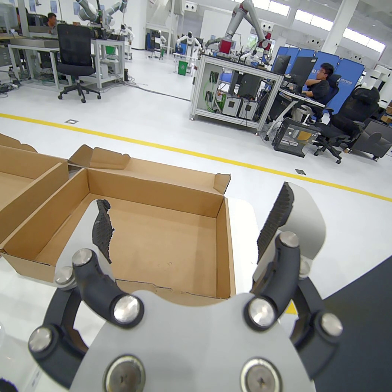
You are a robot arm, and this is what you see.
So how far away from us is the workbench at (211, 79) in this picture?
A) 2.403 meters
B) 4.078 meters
A) 2.403 meters
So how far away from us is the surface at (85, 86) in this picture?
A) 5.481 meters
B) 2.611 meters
B) 2.611 meters
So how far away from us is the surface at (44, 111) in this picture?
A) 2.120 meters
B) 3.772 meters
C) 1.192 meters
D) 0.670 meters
A) 2.120 meters
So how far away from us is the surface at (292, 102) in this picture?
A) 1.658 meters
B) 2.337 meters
B) 2.337 meters
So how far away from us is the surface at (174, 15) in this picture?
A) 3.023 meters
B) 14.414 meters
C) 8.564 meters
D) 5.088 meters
D) 5.088 meters
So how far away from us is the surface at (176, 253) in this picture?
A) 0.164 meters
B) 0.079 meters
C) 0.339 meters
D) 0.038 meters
C) 0.339 meters
